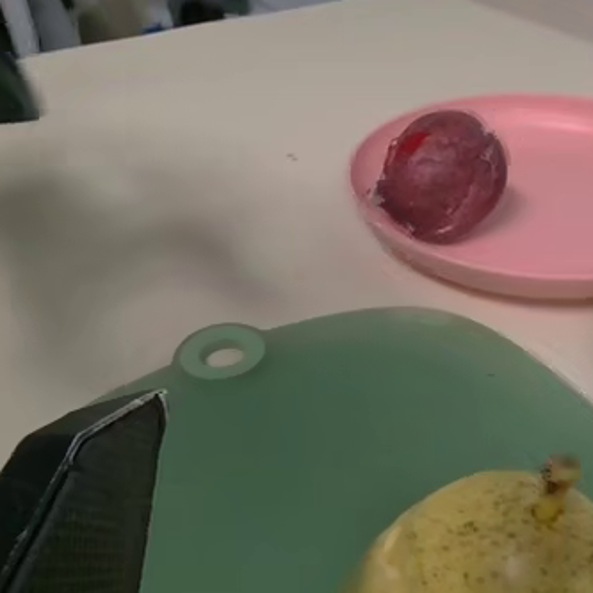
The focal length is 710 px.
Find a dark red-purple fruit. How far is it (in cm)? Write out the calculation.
Location: (442, 186)
Edge pixels: (397, 222), (487, 131)
Size in the image = sqrt((487 - 397)^2 + (222 - 131)^2) = 128 px
True size: about 6.0 cm
Distance = focal length * true size / size in the image = 710 * 6.0 / 128 = 33.3 cm
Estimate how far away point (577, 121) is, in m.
0.410
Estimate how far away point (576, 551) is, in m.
0.118
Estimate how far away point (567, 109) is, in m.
0.414
